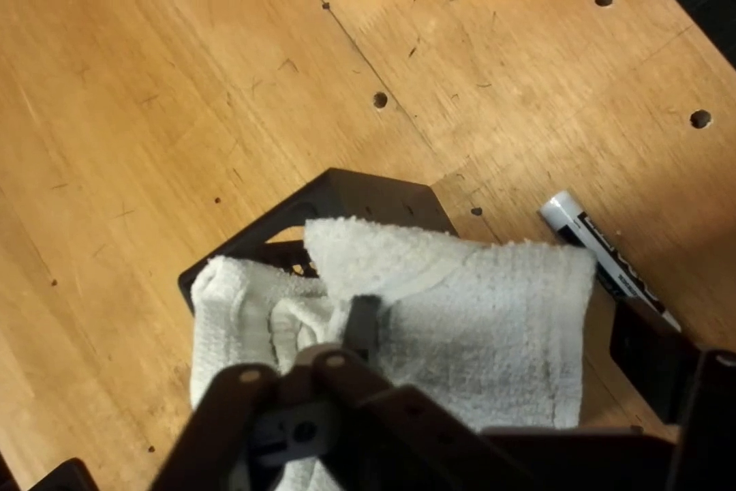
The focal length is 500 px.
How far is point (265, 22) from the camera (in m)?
0.324
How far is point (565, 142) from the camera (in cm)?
27.2
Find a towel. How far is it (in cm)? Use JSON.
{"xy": [482, 302], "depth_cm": 14.8}
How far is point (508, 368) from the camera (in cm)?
15.1
